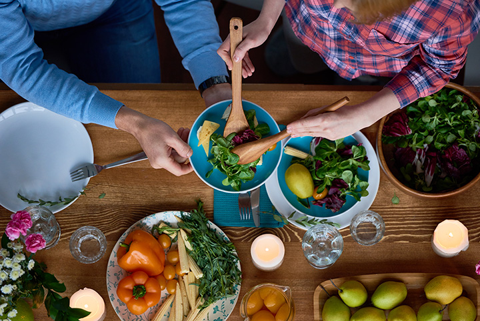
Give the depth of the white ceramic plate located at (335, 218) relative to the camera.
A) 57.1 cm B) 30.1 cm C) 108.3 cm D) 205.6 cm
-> C) 108.3 cm
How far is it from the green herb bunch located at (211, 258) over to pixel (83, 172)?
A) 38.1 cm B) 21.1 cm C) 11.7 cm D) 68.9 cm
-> A) 38.1 cm
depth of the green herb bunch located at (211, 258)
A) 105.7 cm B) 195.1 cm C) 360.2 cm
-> A) 105.7 cm
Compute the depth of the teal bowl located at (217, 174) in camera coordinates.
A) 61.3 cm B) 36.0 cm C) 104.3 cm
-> C) 104.3 cm
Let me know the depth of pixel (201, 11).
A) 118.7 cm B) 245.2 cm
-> A) 118.7 cm
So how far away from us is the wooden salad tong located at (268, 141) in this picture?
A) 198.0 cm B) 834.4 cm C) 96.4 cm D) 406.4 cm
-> C) 96.4 cm
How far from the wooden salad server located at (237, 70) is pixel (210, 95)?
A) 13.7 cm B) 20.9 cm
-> B) 20.9 cm
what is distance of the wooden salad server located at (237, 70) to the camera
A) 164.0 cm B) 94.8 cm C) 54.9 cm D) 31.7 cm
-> B) 94.8 cm
